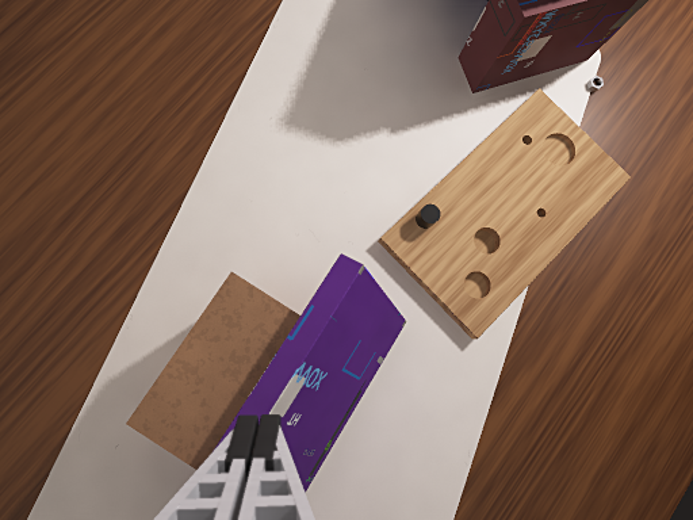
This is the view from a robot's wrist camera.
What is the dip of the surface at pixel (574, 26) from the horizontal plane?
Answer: 90°
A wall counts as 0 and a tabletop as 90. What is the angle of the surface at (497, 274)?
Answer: 89°
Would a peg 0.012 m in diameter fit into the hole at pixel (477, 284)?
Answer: yes
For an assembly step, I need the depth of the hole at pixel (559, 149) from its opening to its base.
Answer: 0.005 m
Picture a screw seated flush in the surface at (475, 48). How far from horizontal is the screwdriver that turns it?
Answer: 0°
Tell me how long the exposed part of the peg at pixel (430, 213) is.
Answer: 0.015 m
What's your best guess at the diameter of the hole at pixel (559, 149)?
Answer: 0.025 m
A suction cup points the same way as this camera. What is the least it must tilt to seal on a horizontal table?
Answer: 11°
